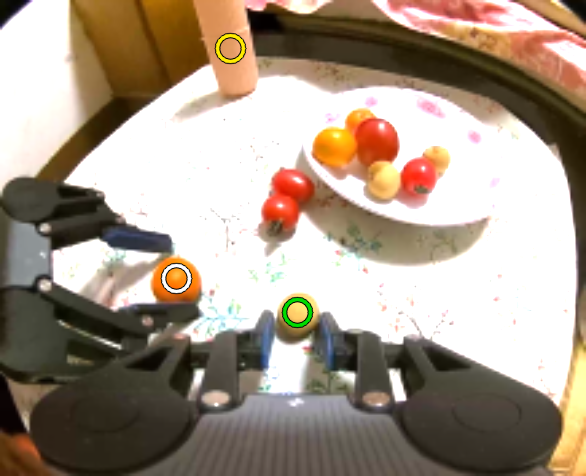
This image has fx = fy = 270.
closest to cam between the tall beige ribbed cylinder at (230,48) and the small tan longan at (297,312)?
small tan longan

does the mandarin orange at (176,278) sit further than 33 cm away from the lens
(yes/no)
no

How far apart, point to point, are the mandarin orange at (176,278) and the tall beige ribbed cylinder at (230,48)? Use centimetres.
28.3

